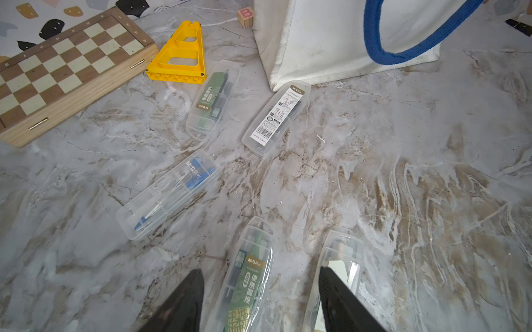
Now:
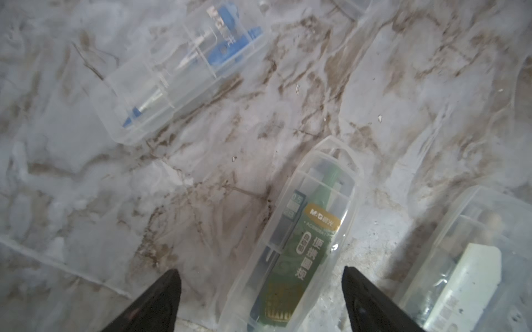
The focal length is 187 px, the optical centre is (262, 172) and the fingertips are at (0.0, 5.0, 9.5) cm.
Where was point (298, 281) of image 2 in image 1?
[246, 305]
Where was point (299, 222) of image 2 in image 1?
[242, 267]
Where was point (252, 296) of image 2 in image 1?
[221, 326]
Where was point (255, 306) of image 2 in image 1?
[224, 331]
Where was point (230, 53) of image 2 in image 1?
[199, 181]
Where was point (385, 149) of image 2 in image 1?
[286, 218]
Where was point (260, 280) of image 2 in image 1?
[224, 313]
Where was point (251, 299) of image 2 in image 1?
[221, 329]
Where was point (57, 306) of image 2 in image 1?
out of view
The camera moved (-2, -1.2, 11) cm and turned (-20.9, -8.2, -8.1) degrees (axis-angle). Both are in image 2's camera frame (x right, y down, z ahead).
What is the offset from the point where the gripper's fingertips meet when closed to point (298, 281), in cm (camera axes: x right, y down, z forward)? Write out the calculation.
Same point in image 1: (246, 305)
Lens distortion: small, but non-square pixels can throw off triangulation
Depth ≈ 11.0 cm
Right of the camera ≈ 2.1 cm
Down from the camera ≈ 6.0 cm
From the fingertips = (right, down, depth) − fingertips = (2.1, 6.0, 11.0) − (0.0, 5.0, 9.5) = (2.1, 1.0, 1.5) cm
Between the fingers? maybe
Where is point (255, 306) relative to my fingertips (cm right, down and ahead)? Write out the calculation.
Same point in image 1: (224, 331)
Lens distortion: small
With the camera's turn undone = (224, 331) rotated by (20.9, 8.2, 8.1) degrees = (243, 233)
Parallax in y = 233 − 306 = -73 px
Pixels from centre = 233 − 172 = 61 px
Depth = (focal length × move down − pixels from centre × move ahead) ÷ parallax = (187 × (-1.2) − 61 × 11) ÷ (-73) = (-224.4 − 671) ÷ (-73) = -895.4 ÷ (-73) = 12.3 cm
Right of the camera ≈ -0.5 cm
Down from the camera ≈ 8.2 cm
From the fingertips = (right, down, depth) − fingertips = (-0.5, 8.2, 12.3) − (0.0, 5.0, 9.5) = (-0.5, 3.2, 2.8) cm
Between the fingers? no
